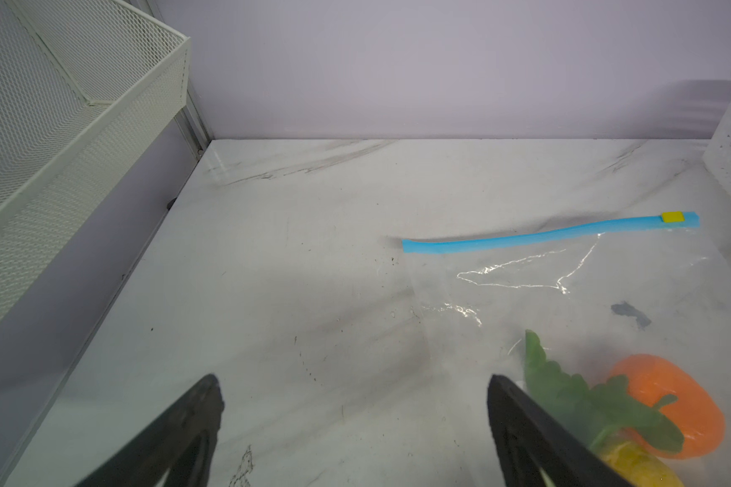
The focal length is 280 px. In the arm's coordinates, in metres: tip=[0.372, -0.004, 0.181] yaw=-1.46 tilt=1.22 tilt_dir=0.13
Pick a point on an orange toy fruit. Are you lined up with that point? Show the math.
Orange toy fruit: at (656, 377)
Spot straight below the gripper: (367, 461)
Error right in the image: about 0.209 m
Error up in the image: about 0.037 m
Image right, in the arm's axes = (cos(yaw), sin(yaw)) = (cos(-1.46), sin(-1.46)) = (0.111, -0.994)
Image up, in the arm's axes = (-sin(yaw), cos(yaw)) = (0.994, 0.111)
Move = error right * image right + error up * image up = 0.209 * (0.111, -0.994) + 0.037 * (0.994, 0.111) = (0.060, -0.204) m
Target = tip + move = (0.372, -0.004) + (0.060, -0.204) = (0.432, -0.208) m
Length of the move = sqrt(0.060^2 + (-0.204)^2) = 0.213 m
Lined up (within 0.02 m)? 0.213 >= 0.02, so no
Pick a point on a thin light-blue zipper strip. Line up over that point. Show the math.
Thin light-blue zipper strip: at (648, 222)
Spot straight below the gripper: (367, 461)
Error right in the image: about 0.262 m
Error up in the image: about 0.151 m
Image right, in the arm's axes = (cos(yaw), sin(yaw)) = (cos(-1.46), sin(-1.46)) = (0.111, -0.994)
Image up, in the arm's axes = (-sin(yaw), cos(yaw)) = (0.994, 0.111)
Move = error right * image right + error up * image up = 0.262 * (0.111, -0.994) + 0.151 * (0.994, 0.111) = (0.179, -0.244) m
Target = tip + move = (0.372, -0.004) + (0.179, -0.244) = (0.551, -0.248) m
Length of the move = sqrt(0.179^2 + (-0.244)^2) = 0.303 m
Already lined up (within 0.02 m)? 0.303 >= 0.02, so no
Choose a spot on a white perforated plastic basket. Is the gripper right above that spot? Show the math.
White perforated plastic basket: at (75, 68)
Spot straight below the gripper: (367, 461)
Error right in the image: about -0.258 m
Error up in the image: about 0.257 m
Image right, in the arm's axes = (cos(yaw), sin(yaw)) = (cos(-1.46), sin(-1.46)) = (0.111, -0.994)
Image up, in the arm's axes = (-sin(yaw), cos(yaw)) = (0.994, 0.111)
Move = error right * image right + error up * image up = -0.258 * (0.111, -0.994) + 0.257 * (0.994, 0.111) = (0.227, 0.285) m
Target = tip + move = (0.372, -0.004) + (0.227, 0.285) = (0.599, 0.281) m
Length of the move = sqrt(0.227^2 + 0.285^2) = 0.364 m
Lined up (within 0.02 m)? 0.364 >= 0.02, so no
